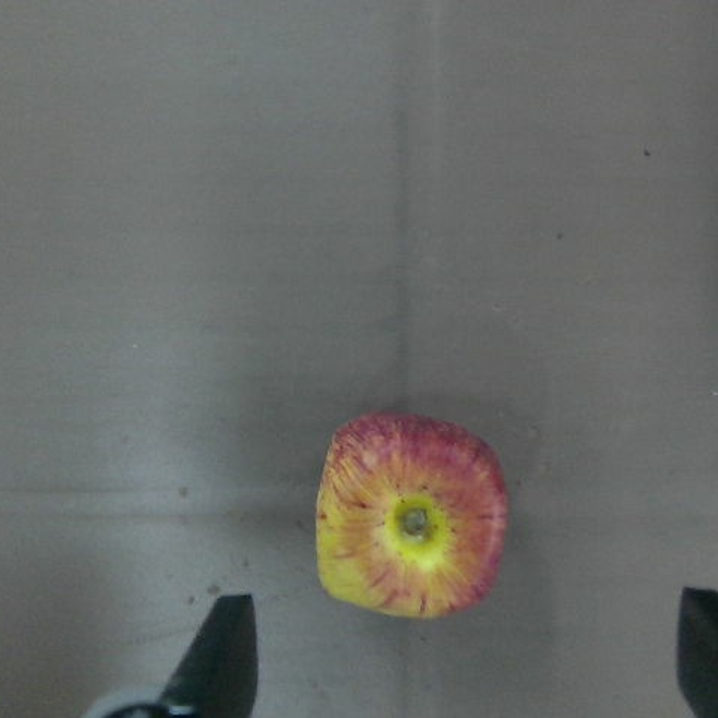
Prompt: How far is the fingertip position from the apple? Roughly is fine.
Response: Something like 6 cm.

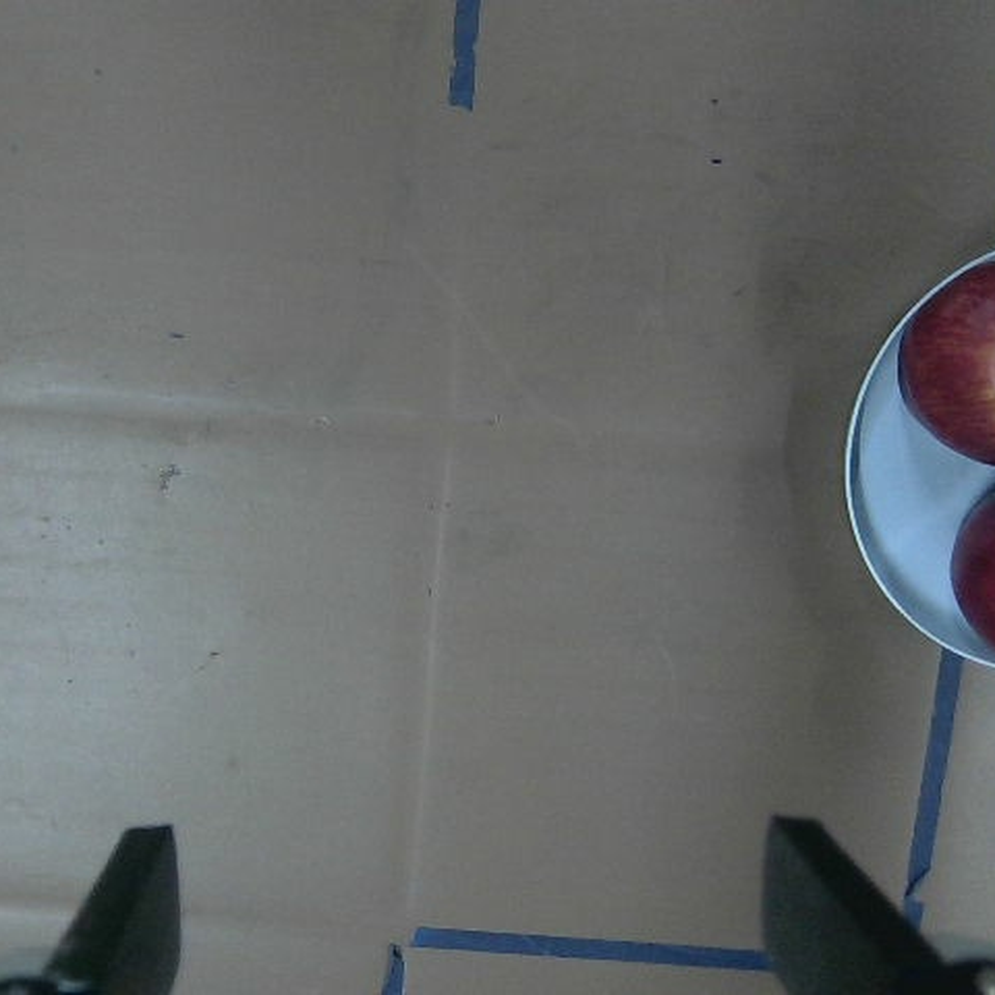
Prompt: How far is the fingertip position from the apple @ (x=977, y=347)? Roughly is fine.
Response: Something like 29 cm.

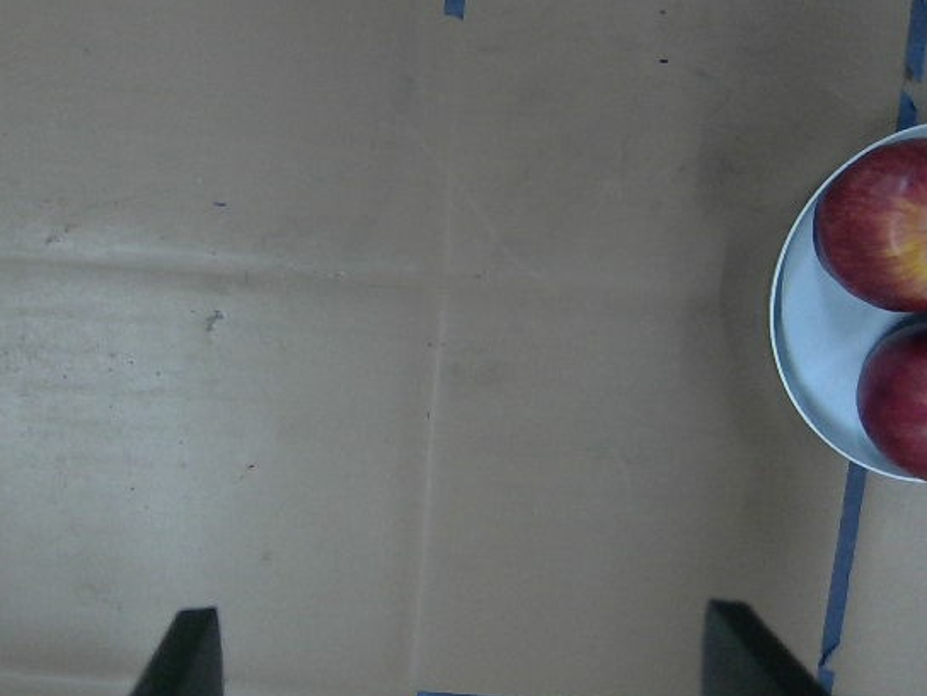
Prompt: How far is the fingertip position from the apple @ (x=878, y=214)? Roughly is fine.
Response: Something like 29 cm.

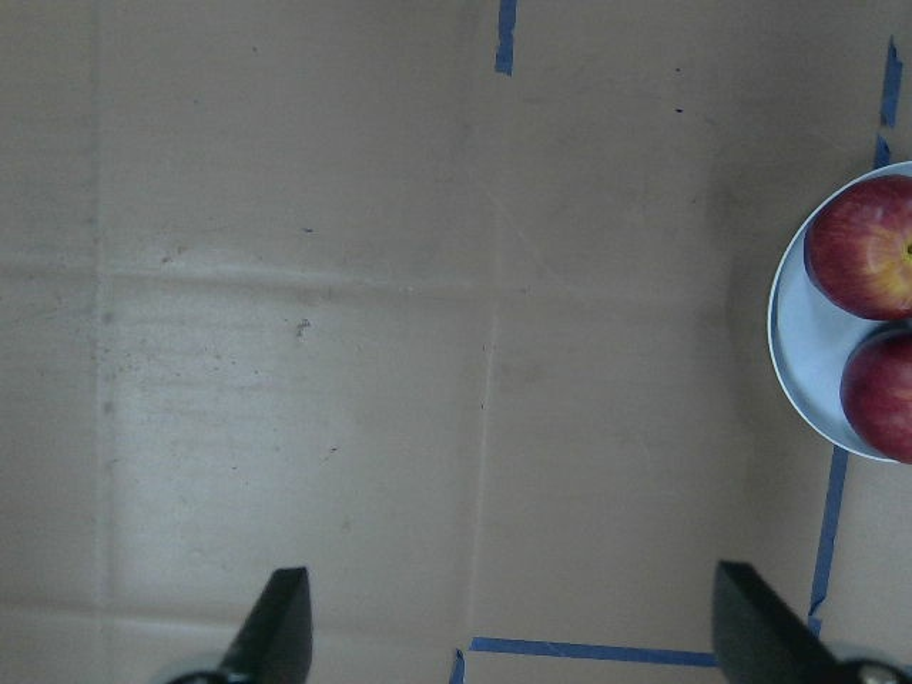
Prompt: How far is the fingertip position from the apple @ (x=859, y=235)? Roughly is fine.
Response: Something like 29 cm.

